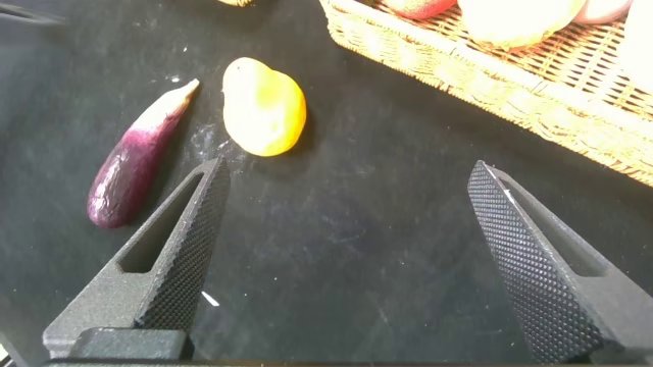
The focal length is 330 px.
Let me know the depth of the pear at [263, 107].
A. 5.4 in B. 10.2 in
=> B
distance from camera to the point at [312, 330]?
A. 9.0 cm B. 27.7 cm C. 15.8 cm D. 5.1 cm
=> B
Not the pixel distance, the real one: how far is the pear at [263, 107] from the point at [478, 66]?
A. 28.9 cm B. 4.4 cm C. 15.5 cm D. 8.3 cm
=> C
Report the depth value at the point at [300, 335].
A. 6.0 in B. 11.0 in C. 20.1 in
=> B
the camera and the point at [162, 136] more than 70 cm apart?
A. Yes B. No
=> B
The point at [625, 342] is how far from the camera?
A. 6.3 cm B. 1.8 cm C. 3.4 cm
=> A
